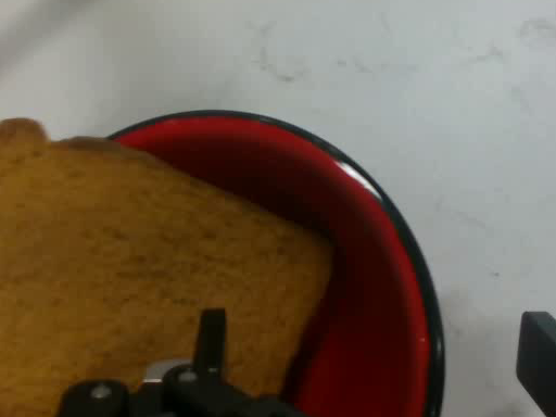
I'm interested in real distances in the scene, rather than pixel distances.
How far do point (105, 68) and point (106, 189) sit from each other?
112 millimetres

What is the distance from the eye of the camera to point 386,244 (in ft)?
0.674

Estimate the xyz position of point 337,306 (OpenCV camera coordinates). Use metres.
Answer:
(0.021, 0.036, 0.239)

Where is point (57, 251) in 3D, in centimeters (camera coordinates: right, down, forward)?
(-7.0, 1.4, 20.6)

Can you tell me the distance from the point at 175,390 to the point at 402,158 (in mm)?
167

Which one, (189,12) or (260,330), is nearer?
(260,330)

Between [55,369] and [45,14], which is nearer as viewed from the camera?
[55,369]

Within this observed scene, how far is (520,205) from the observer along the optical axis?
0.834ft

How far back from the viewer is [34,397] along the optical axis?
194mm

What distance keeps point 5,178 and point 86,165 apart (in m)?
0.025

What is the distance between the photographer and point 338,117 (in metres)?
0.277

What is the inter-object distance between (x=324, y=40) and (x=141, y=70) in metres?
0.084

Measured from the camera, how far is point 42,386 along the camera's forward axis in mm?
195

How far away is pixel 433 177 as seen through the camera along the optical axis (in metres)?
0.264

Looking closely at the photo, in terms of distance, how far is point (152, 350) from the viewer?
0.202 metres

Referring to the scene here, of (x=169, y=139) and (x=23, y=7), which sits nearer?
(x=169, y=139)

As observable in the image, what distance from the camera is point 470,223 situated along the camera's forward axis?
0.844ft

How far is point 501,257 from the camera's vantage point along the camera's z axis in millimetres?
252

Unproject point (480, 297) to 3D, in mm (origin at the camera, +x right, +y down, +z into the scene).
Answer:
(76, 33, 251)

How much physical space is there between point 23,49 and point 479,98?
0.210m

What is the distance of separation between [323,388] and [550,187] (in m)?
0.114
